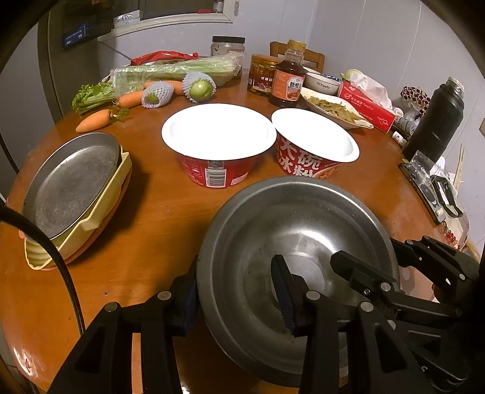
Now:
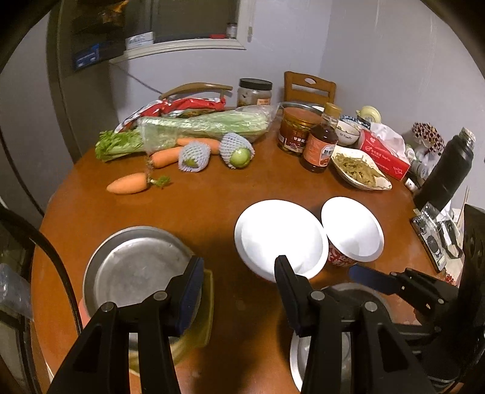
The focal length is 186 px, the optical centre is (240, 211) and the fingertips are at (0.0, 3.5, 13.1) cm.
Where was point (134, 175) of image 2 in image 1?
[99, 113]
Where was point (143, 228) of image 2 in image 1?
[88, 135]
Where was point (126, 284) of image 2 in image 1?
[63, 187]
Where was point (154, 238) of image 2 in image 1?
[97, 145]
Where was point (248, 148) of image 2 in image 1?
[207, 80]
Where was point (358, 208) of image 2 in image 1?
[324, 121]
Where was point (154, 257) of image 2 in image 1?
[92, 161]
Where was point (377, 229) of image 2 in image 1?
[349, 141]
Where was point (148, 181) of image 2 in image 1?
[110, 116]
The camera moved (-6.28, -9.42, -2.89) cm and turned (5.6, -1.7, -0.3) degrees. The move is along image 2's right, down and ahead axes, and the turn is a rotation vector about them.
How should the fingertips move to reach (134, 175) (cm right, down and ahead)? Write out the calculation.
Match in image 1: (99, 113)
Lens distortion: too large to triangulate
Depth ≈ 27.8 cm
Right of the camera ≈ -18.2 cm
Down from the camera ≈ -6.3 cm
Offset = (right, down, depth) - fingertips = (-18.2, -6.3, 27.8) - (0.0, 3.5, 13.1) = (-18.2, -9.8, 14.7) cm
Would closing now pinch that exact spot? no
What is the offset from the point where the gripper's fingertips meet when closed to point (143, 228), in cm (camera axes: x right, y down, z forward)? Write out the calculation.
Match in image 1: (88, 135)
Lens distortion: too large to triangulate
Depth ≈ 19.3 cm
Right of the camera ≈ -11.2 cm
Down from the camera ≈ 1.9 cm
Offset = (right, down, depth) - fingertips = (-11.2, 1.9, 19.3) - (0.0, 3.5, 13.1) = (-11.2, -1.6, 6.2) cm
Would closing now pinch that exact spot? no
